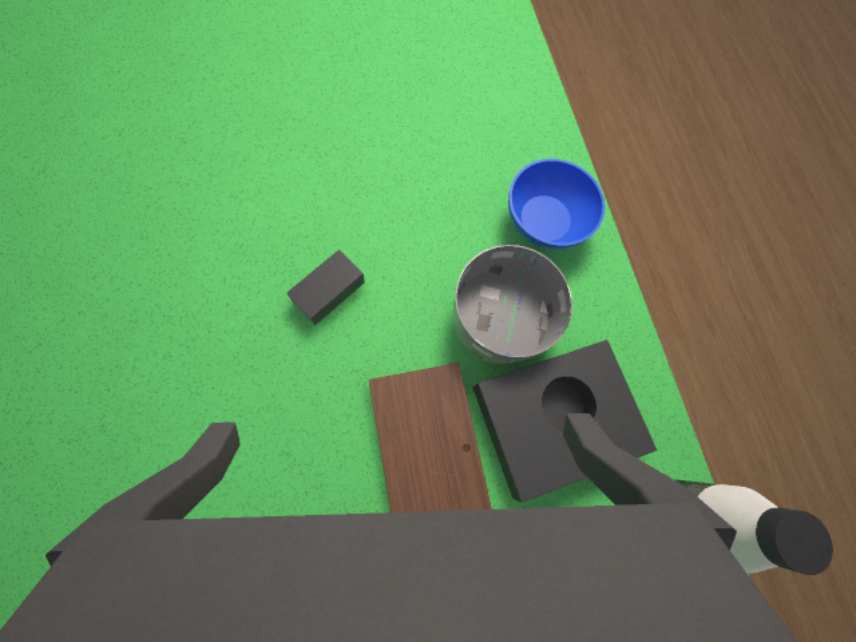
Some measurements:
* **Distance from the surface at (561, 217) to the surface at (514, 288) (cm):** 8.6
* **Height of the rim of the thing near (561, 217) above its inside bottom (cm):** 3.0
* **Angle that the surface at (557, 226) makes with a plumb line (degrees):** 90
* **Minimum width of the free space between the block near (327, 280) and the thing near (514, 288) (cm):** 7.7
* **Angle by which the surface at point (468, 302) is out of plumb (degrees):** 90
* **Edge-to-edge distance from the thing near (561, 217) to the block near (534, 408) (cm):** 8.3
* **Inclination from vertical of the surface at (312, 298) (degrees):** 90
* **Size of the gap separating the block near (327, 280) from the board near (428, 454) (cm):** 6.6
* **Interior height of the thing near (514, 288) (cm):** 4.3
